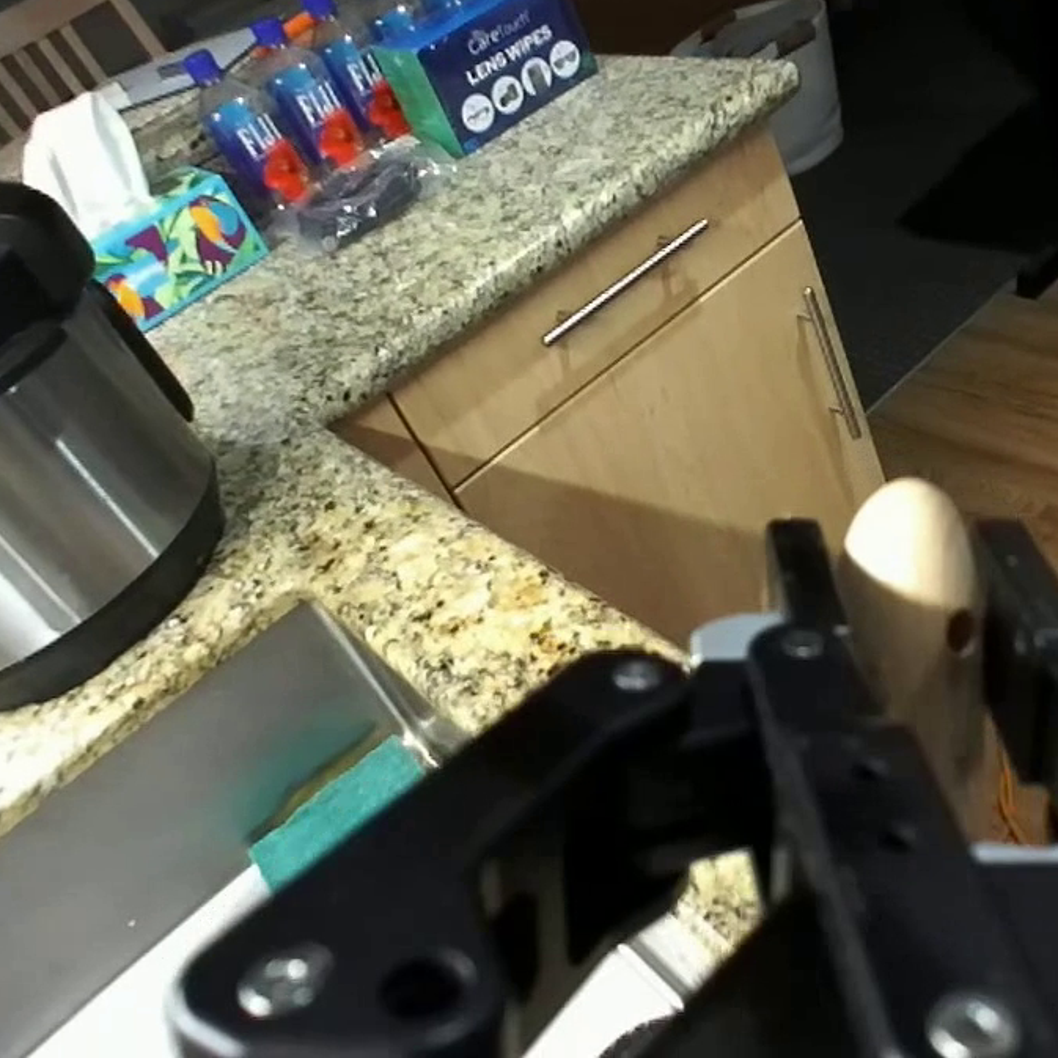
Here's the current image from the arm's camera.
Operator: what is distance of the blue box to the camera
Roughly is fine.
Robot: Approx. 1158 millimetres
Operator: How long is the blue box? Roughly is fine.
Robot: Approx. 200 millimetres
